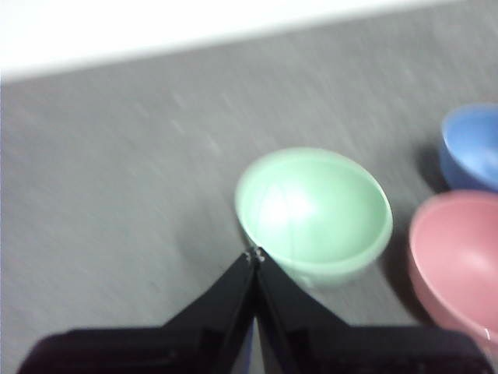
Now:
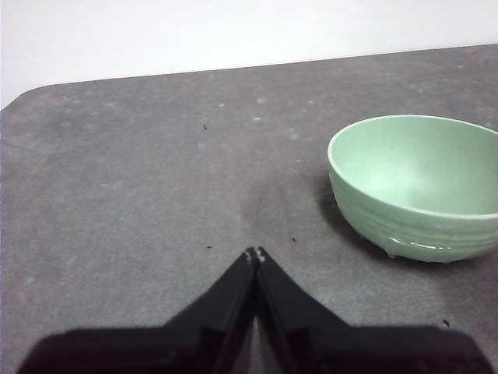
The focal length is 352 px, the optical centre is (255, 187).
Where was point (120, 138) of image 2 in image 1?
[52, 168]
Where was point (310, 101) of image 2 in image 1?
[230, 104]
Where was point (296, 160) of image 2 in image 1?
[219, 180]
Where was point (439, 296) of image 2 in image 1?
hidden
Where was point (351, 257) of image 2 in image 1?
hidden
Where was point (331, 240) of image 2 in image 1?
hidden
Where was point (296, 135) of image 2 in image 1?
[219, 151]
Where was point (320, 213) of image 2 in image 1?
[241, 237]
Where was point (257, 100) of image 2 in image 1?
[179, 105]
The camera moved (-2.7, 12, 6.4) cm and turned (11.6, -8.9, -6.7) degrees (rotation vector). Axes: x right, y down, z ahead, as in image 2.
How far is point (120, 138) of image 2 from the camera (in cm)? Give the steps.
In image 1: (52, 168)
Lens distortion: small
Without the rotation = (52, 168) rotated by (-11.6, 8.9, 6.7) degrees = (118, 219)
Shift in y = 219 − 138 = 81 px
Pixels from centre = 219 − 187 = 32 px
Depth = (focal length × move down − pixels from centre × move ahead) / shift = (352 × 12 − 32 × 6.4) / 81 = (4224 − 204.8) / 81 = 4019.2 / 81 = 49.6 cm
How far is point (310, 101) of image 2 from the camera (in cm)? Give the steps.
In image 1: (230, 104)
Lens distortion: small
Without the rotation = (230, 104) rotated by (-11.6, 8.9, 6.7) degrees = (290, 177)
Shift in y = 177 − 101 = 76 px
Pixels from centre = 177 − 187 = -10 px
Depth = (focal length × move down − pixels from centre × move ahead) / shift = (352 × 12 − (-10) × 6.4) / 76 = (4224 − (-64)) / 76 = 4288 / 76 = 56.4 cm
